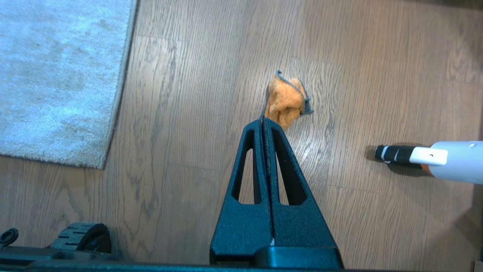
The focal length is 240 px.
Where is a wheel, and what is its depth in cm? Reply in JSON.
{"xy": [84, 237], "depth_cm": 46.7}
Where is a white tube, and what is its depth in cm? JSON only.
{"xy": [462, 169], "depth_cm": 41.8}
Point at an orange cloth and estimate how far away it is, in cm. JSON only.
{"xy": [284, 108], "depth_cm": 49.6}
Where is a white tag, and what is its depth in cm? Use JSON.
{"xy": [425, 155], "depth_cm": 44.9}
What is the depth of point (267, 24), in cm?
59.8
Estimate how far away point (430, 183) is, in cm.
55.9
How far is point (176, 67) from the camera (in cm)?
59.2
